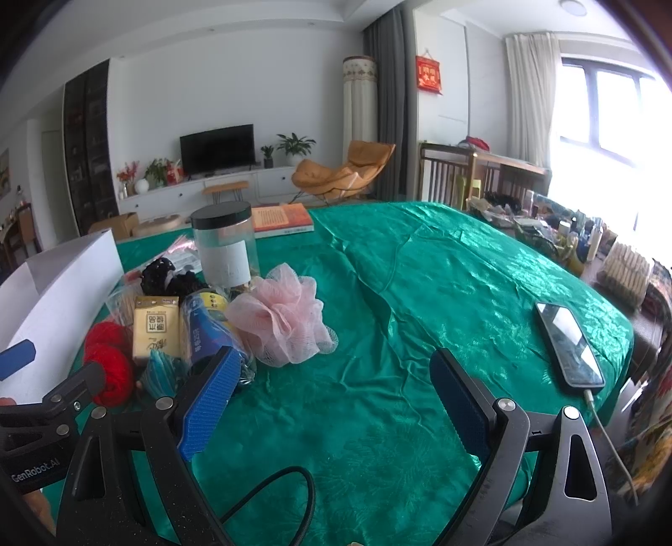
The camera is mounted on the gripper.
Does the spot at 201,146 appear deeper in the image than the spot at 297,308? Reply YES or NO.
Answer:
YES
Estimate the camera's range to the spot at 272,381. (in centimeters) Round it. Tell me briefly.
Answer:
Somewhere near 24 cm.
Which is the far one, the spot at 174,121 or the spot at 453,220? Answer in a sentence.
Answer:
The spot at 174,121 is the farther one.
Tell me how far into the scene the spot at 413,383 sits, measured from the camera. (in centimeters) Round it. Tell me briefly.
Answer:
About 23 cm from the camera.
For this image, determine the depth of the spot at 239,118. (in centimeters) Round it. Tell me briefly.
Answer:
Somewhere near 247 cm.
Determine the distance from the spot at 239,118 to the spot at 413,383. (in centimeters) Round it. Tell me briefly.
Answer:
About 319 cm apart.
